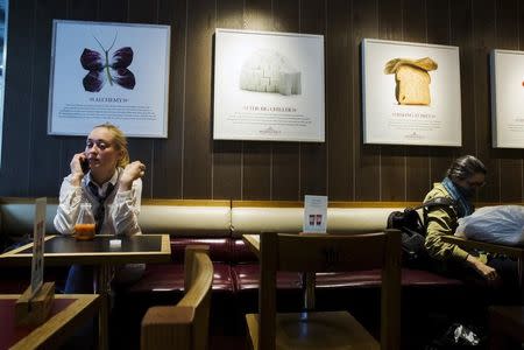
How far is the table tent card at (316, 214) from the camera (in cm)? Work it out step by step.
Edges: (316, 195), (314, 233)
True size ≈ 17.0 cm
Size in pixels = √((316 − 314)² + (233 − 195)²) = 38 px
Focal length ≈ 380 px
Depth = focal length × true size / size in pixels = 380 × 17.0 / 38 = 170.0 cm
